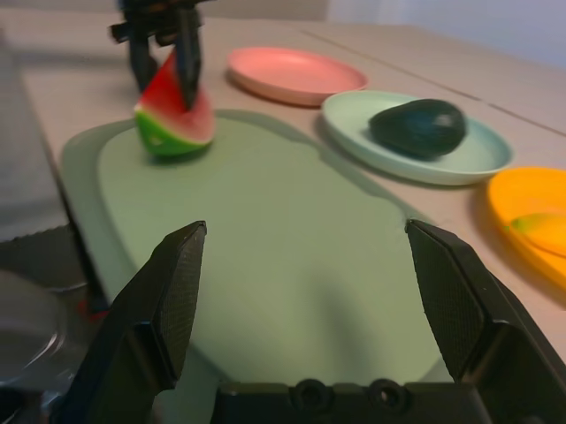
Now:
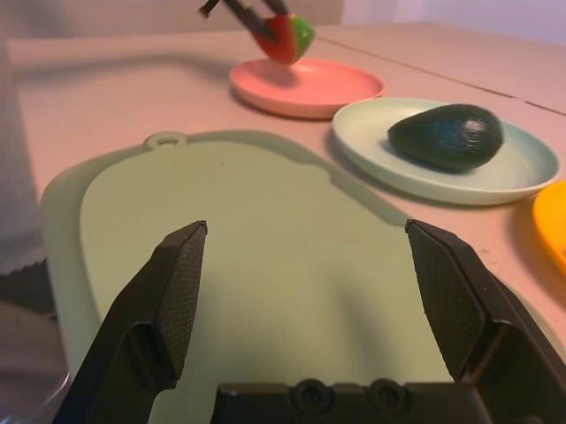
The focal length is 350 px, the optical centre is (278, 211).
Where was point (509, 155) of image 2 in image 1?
[471, 144]
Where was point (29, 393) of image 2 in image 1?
[20, 353]
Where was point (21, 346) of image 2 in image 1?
[13, 308]
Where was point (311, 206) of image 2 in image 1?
[304, 178]
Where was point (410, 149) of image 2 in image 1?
[390, 136]
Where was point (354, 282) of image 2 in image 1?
[341, 239]
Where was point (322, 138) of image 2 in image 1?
[311, 122]
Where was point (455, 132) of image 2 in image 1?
[430, 121]
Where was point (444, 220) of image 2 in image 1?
[417, 196]
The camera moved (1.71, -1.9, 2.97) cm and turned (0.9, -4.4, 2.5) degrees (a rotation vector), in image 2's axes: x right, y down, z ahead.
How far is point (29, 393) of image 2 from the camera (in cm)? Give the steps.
In image 1: (20, 353)
Lens distortion: small
With the camera's turn undone = (20, 353) rotated by (-0.9, 4.4, -2.5) degrees = (64, 362)
Disparity in x = 64 − 29 = 35 px
Pixels from centre = 64 − 278 = -214 px
Depth = (focal length × move right − pixels from centre × move ahead) ÷ disparity = (350 × 1.71 − (-214) × 2.97) ÷ 35 = (598.5 − (-635.58)) ÷ 35 = 1234.08 ÷ 35 = 35.3 cm
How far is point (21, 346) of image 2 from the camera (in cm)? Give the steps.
In image 1: (13, 308)
Lens distortion: small
With the camera's turn undone = (13, 308) rotated by (-0.9, 4.4, -2.5) degrees = (56, 319)
Disparity in x = 56 − 21 = 35 px
Pixels from centre = 56 − 278 = -222 px
Depth = (focal length × move right − pixels from centre × move ahead) ÷ disparity = (350 × 1.71 − (-222) × 2.97) ÷ 35 = (598.5 − (-659.34)) ÷ 35 = 1257.84 ÷ 35 = 35.9 cm
